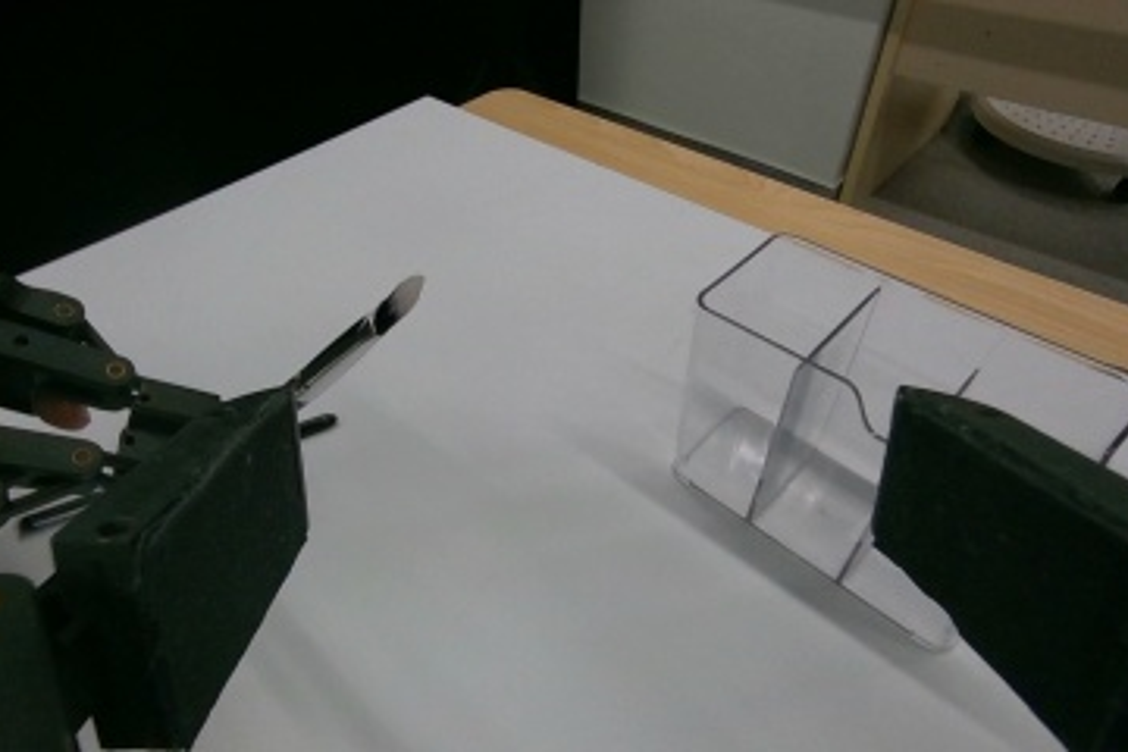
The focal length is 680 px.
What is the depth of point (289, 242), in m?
0.464
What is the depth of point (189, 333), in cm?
40.1
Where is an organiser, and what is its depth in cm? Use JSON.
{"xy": [809, 368], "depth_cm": 22.0}
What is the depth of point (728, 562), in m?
0.280
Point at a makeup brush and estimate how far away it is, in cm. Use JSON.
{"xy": [343, 352], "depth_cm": 14.8}
